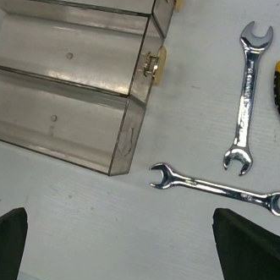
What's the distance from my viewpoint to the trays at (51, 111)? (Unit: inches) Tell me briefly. Close to 16.1in.
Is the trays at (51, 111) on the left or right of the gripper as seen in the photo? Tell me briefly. It's left for the trays at (51, 111).
